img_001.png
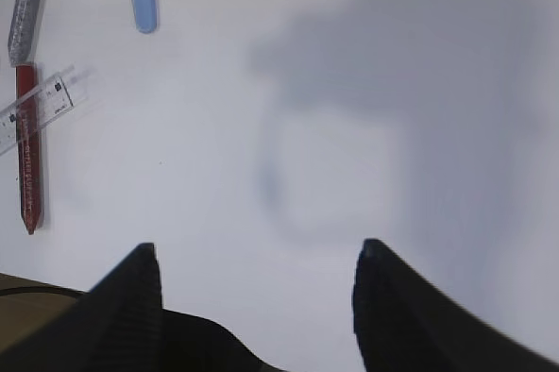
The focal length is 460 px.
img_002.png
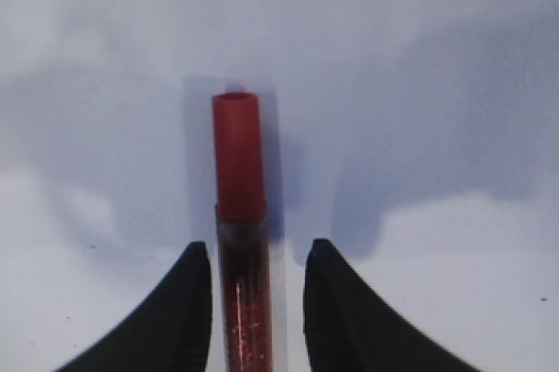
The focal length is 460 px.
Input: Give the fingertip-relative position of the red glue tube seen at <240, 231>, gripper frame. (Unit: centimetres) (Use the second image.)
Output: Left: 0.4 centimetres, up: 0.7 centimetres and forward: 0.1 centimetres.
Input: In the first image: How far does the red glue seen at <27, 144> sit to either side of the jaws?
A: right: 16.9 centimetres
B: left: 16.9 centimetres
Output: B
